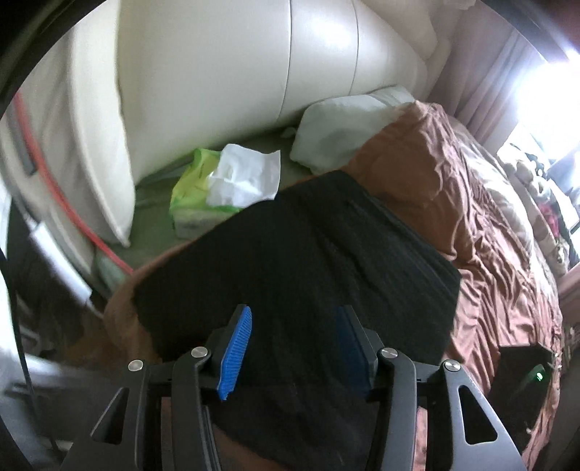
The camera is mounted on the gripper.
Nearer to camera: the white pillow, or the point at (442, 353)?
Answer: the point at (442, 353)
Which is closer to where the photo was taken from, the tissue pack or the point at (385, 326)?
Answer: the point at (385, 326)
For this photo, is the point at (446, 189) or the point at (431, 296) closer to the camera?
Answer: the point at (431, 296)
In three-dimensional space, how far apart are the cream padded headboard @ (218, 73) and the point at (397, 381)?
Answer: 12.2 inches
